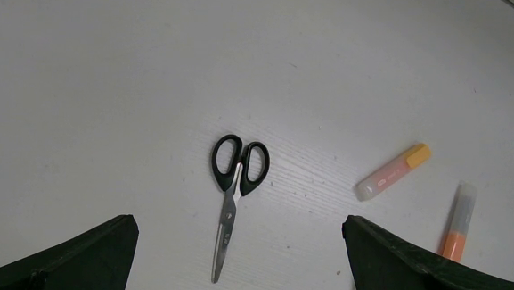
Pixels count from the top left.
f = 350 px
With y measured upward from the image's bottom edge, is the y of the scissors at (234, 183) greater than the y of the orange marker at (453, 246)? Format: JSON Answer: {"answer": "yes"}
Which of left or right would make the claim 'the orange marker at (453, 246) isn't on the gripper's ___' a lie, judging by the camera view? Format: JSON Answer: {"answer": "right"}
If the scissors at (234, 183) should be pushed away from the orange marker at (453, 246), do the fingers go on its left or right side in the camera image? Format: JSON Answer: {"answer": "right"}
